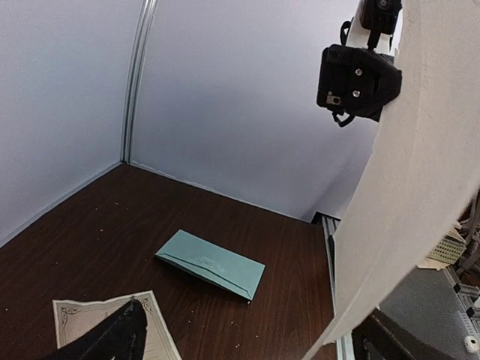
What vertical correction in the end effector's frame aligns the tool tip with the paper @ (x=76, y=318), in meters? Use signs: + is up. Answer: -0.229
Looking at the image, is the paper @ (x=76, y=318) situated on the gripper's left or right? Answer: left
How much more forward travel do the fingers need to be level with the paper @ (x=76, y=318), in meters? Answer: 0.125
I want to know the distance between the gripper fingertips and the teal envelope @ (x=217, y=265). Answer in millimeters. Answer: 441
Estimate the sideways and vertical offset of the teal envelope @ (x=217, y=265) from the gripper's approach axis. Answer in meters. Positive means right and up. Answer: -0.066, -0.276
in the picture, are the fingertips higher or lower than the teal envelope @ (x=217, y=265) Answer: lower
